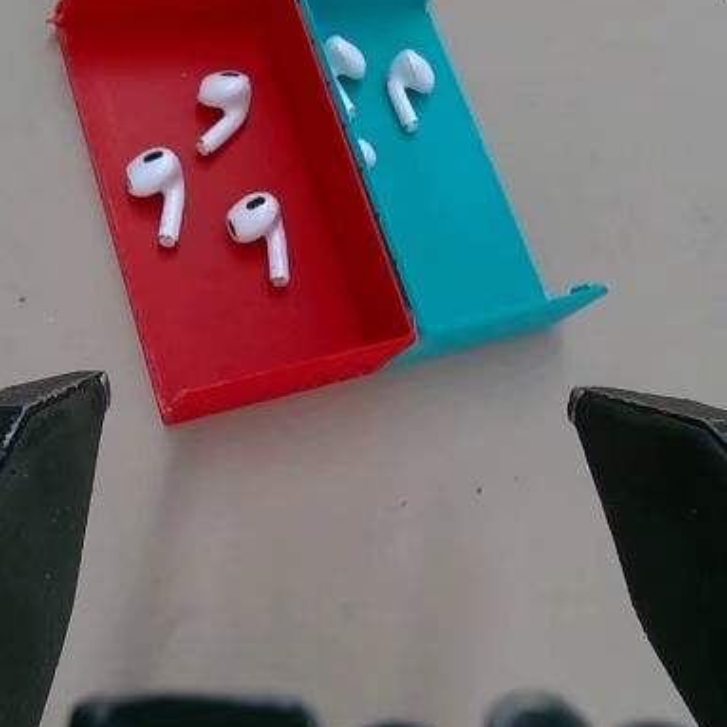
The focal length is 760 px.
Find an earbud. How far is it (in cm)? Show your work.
Location: (228, 88)
Endpoints: (223, 71), (223, 143)
Size in pixels = 143 - 71 = 72 px
Real size ~ 2.4 cm
Distance from the camera = focal length * real size / size in pixels = 760 * 2.4 / 72 = 25.3 cm
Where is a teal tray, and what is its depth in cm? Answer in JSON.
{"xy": [473, 283], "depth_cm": 26.1}
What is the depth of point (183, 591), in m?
0.207
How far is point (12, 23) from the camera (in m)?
0.249
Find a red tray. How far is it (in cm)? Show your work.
Location: (152, 18)
Endpoints: (101, 191), (341, 125)
Size in pixels = sqrt((341 - 101)**2 + (191 - 125)**2) = 249 px
Real size ~ 7.8 cm
Distance from the camera = focal length * real size / size in pixels = 760 * 7.8 / 249 = 23.8 cm
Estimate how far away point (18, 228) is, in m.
0.228
